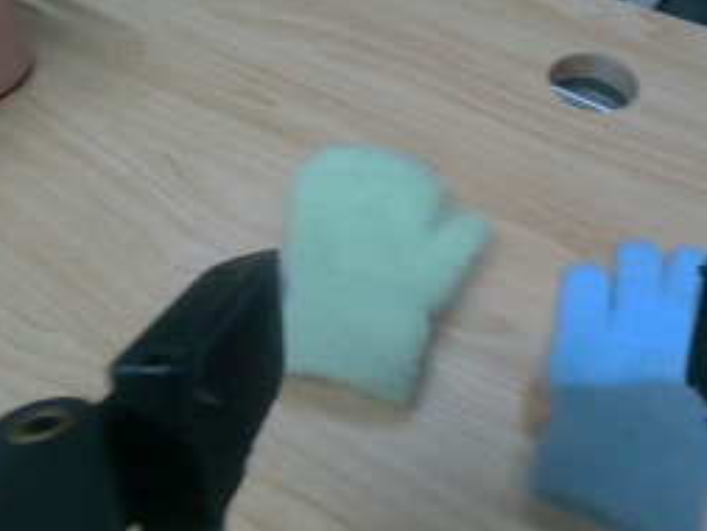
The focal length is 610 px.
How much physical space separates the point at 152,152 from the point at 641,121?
0.25 meters

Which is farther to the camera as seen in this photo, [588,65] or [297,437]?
[588,65]

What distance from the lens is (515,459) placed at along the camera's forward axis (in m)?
0.21

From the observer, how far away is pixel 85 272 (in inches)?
10.83

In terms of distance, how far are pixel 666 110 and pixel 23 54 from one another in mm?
344

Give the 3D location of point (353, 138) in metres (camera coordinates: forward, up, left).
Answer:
(0.310, 0.065, -0.001)

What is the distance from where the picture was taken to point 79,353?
25.2 cm

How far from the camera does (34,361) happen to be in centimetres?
25.2

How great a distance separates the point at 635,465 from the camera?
7.46 inches

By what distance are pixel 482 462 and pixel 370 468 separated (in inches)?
1.56

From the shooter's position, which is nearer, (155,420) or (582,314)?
(155,420)

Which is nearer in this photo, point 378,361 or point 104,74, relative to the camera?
point 378,361

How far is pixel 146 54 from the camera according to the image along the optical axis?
360 mm

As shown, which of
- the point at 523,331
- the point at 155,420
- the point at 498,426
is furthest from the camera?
the point at 523,331

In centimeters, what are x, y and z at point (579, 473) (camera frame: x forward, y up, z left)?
(18.9, -6.7, -7.3)

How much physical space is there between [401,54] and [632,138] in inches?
5.41

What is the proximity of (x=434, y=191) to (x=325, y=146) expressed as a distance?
75 mm

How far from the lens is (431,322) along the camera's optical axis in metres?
0.25

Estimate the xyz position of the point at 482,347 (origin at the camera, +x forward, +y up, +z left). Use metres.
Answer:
(0.238, -0.033, -0.051)

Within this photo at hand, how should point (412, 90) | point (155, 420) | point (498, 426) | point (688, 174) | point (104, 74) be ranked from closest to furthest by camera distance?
point (155, 420) → point (498, 426) → point (688, 174) → point (412, 90) → point (104, 74)

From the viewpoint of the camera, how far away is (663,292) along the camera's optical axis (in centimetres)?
23.4

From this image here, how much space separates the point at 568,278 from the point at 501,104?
0.12 meters

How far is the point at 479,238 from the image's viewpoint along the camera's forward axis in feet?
0.82
